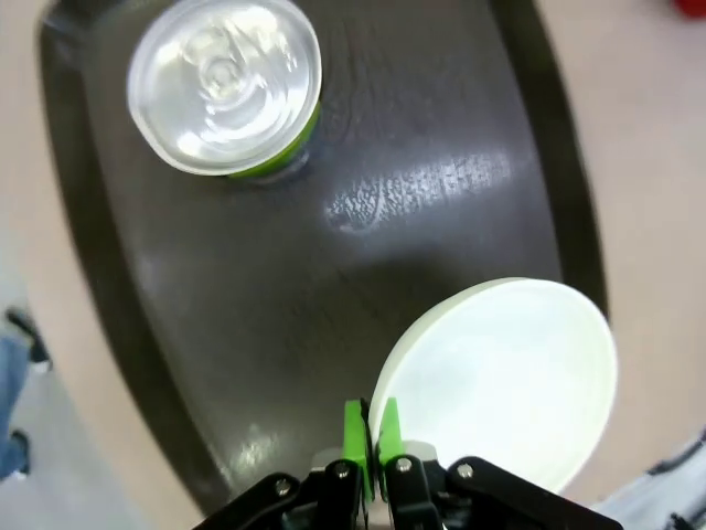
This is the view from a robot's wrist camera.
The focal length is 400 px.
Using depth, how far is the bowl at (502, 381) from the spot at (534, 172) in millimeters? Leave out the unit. 142
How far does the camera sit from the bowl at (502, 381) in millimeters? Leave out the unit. 149
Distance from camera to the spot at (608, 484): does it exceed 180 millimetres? Yes.
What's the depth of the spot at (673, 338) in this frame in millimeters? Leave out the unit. 294
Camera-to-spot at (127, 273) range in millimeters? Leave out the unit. 203
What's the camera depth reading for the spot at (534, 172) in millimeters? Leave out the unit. 225
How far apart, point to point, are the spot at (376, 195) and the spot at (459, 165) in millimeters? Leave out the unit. 52
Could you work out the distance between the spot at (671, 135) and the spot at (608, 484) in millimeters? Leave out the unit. 340
